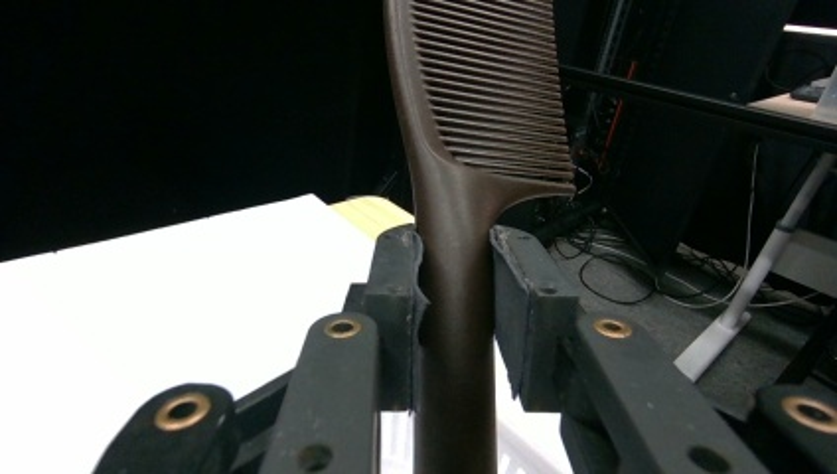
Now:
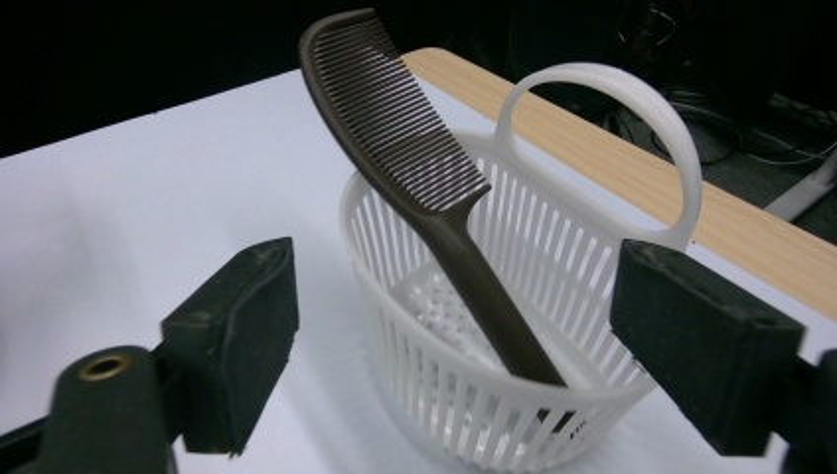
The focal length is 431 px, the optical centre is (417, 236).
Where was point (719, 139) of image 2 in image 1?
[638, 280]
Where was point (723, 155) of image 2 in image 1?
[643, 295]
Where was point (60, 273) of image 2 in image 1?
out of view
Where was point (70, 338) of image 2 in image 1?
out of view
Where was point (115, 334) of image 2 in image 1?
out of view
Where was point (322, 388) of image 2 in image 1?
out of view
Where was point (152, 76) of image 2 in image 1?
[75, 195]
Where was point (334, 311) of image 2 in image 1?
out of view
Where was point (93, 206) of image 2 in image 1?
out of view
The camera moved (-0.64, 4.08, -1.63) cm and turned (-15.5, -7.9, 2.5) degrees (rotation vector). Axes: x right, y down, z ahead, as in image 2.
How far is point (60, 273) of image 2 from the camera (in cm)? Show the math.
In image 1: out of view, so can't triangulate
Estimated depth ≈ 27.5 cm
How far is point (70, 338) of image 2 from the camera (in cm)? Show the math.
In image 1: out of view, so can't triangulate
Estimated depth ≈ 24.1 cm
